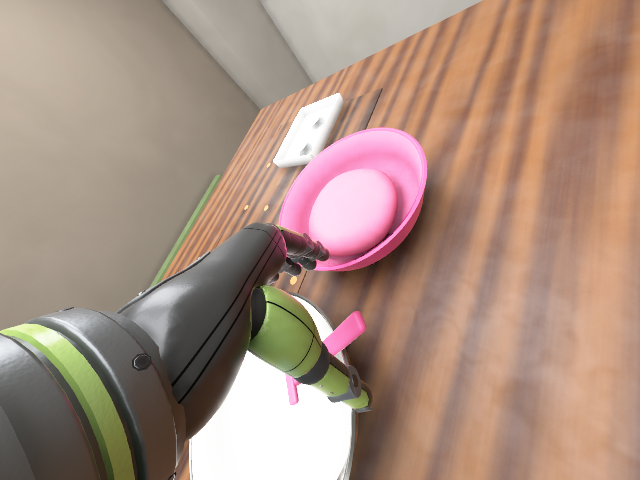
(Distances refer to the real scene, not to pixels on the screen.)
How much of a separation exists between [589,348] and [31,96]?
1.809 m

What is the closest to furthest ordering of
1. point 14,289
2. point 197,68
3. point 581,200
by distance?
point 581,200
point 14,289
point 197,68

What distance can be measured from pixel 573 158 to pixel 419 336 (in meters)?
0.262

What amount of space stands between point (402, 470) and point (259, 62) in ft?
6.430

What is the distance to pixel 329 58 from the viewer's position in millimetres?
1627

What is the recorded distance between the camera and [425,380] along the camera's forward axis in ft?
0.793

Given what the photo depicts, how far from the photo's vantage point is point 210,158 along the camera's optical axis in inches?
60.45

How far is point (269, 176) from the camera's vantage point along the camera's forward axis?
658 millimetres

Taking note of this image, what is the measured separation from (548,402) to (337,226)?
0.266 m

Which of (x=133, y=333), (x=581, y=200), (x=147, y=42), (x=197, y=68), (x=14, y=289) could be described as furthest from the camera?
(x=197, y=68)

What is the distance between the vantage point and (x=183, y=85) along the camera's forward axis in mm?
1376

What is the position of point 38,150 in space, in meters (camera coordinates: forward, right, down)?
(1.007, -1.250, -0.397)

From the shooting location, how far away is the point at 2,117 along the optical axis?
3.054 feet

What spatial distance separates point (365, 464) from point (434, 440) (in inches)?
3.13

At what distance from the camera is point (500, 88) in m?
0.345

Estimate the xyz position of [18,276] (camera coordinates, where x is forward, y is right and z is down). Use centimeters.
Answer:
(100.6, -133.7, 16.2)

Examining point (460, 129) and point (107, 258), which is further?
point (107, 258)

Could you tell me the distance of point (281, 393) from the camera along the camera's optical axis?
11.41 inches

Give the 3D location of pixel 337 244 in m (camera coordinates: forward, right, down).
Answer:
(0.327, 0.025, 0.007)

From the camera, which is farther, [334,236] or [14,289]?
[14,289]

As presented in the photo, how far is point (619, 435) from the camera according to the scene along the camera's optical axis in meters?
0.163

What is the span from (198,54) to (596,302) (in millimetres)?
1987

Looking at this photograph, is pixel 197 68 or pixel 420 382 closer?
pixel 420 382
